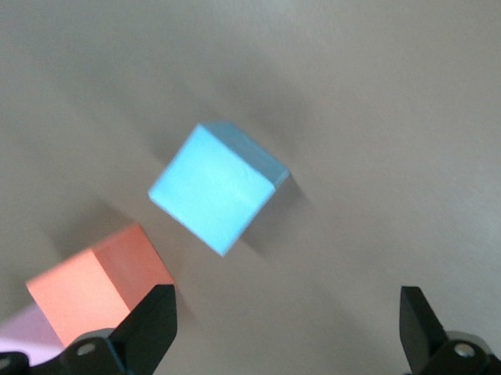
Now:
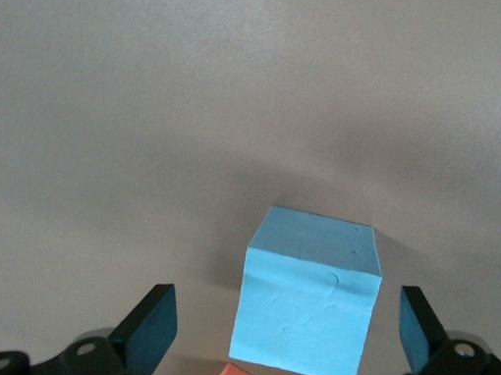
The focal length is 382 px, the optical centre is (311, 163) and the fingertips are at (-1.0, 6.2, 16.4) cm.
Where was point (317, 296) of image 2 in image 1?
[228, 182]
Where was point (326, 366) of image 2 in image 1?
[211, 235]
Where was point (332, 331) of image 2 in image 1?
[227, 211]
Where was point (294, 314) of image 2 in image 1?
[207, 186]
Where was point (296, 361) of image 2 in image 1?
[192, 220]
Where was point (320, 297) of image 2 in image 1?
[230, 183]
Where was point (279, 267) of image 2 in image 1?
[213, 150]
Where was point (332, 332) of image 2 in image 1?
[227, 212]
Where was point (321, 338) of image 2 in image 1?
[217, 212]
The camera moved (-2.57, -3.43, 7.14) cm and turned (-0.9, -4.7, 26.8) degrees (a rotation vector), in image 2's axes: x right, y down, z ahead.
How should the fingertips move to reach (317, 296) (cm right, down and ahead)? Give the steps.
Same point in image 1: (228, 182)
Lens distortion: small
Without the rotation = (228, 182) rotated by (0.9, 4.7, -26.8) degrees = (275, 204)
Disparity in y = 204 − 296 = -92 px
Pixels from centre = 204 − 163 = 41 px
Depth = (focal length × move down − pixels from centre × move ahead) ÷ disparity = (382 × (-3.43) − 41 × 7.14) ÷ (-92) = (-1310.26 − 292.74) ÷ (-92) = -1603 ÷ (-92) = 17.4 cm
Right of the camera = (x − centre x) × depth ÷ focal length = (317 − 311) × 17.4 ÷ 382 = 0.3 cm
Down from the camera = (y − centre y) × depth ÷ focal length = (296 − 163) × 17.4 ÷ 382 = 6.1 cm
Offset = (right, down, depth) − fingertips = (0.3, 6.1, 17.4) − (-1.0, 6.2, 16.4) = (1.3, -0.1, 1.0) cm
Between the fingers? maybe
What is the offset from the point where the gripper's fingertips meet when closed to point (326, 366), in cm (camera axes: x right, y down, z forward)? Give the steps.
Same point in image 1: (211, 235)
Lens distortion: small
Without the rotation = (211, 235) rotated by (0.9, 4.7, -26.8) degrees = (284, 258)
Disparity in y = 258 − 366 = -108 px
Pixels from centre = 258 − 163 = 95 px
Depth = (focal length × move down − pixels from centre × move ahead) ÷ disparity = (382 × (-3.43) − 95 × 7.14) ÷ (-108) = (-1310.26 − 678.3) ÷ (-108) = -1988.56 ÷ (-108) = 18.4 cm
Right of the camera = (x − centre x) × depth ÷ focal length = (326 − 311) × 18.4 ÷ 382 = 0.7 cm
Down from the camera = (y − centre y) × depth ÷ focal length = (366 − 163) × 18.4 ÷ 382 = 9.8 cm
Offset = (right, down, depth) − fingertips = (0.7, 9.8, 18.4) − (-1.0, 6.2, 16.4) = (1.7, 3.6, 2.0) cm
Between the fingers? no
